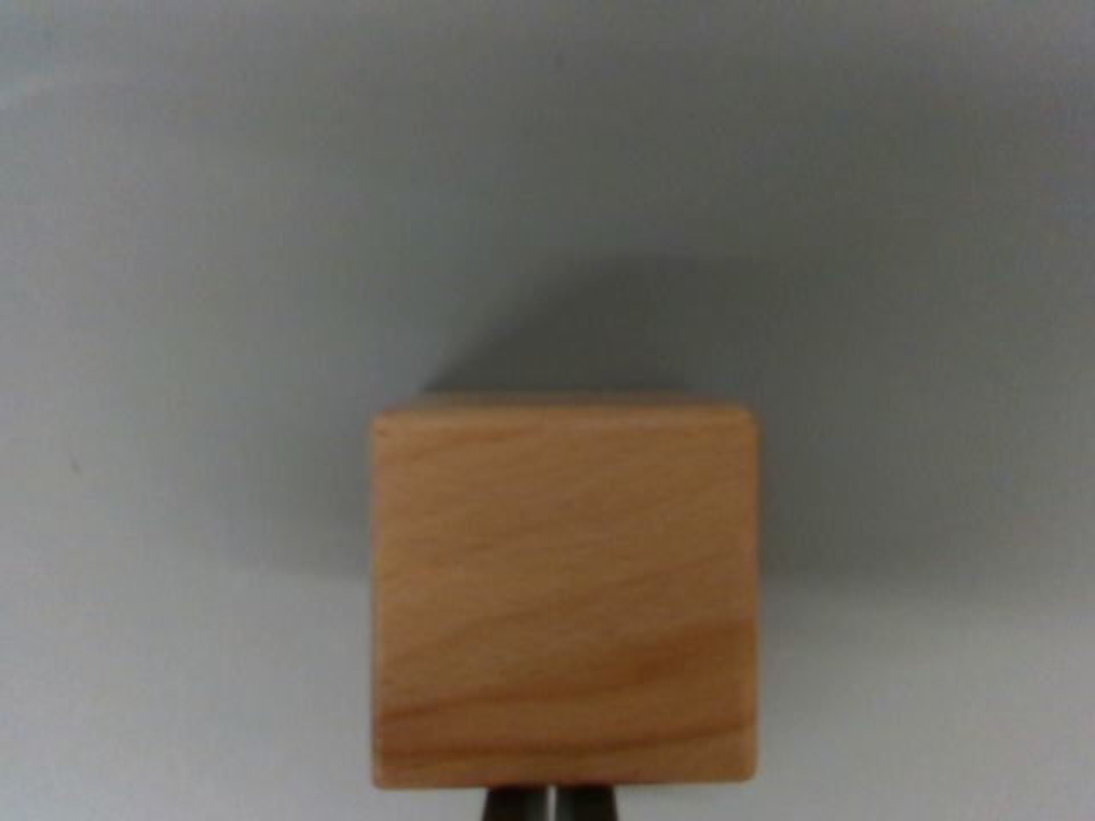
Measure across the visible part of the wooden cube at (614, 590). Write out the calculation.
True size ~ 4.2 cm
Opposite edges: (373, 590), (757, 590)
Size in pixels = 757 - 373 = 384 px
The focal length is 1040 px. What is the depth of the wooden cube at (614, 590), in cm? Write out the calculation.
Depth = focal length * true size / size in pixels = 1040 * 4.2 / 384 = 11.4 cm
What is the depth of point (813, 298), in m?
0.157
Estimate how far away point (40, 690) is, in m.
0.159
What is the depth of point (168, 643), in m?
0.159
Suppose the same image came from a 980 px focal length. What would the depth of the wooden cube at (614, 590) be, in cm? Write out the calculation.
Depth = focal length * true size / size in pixels = 980 * 4.2 / 384 = 10.7 cm
